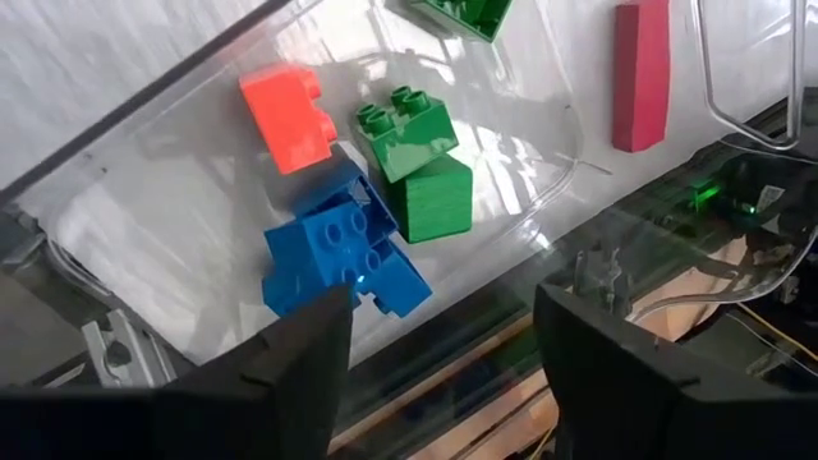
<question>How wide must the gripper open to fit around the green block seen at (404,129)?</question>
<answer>Approx. 3.3 cm</answer>
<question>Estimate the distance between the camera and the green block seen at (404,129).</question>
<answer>Approx. 15.8 cm</answer>
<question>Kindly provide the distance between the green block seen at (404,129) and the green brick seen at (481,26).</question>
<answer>Approx. 4.8 cm</answer>
